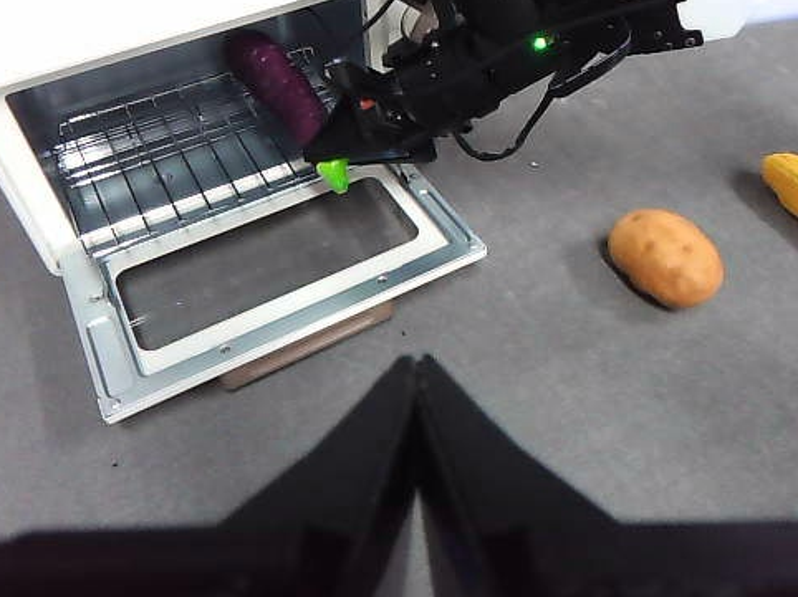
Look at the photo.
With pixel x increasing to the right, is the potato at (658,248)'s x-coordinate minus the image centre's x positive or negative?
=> positive
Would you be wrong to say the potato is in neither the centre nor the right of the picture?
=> yes
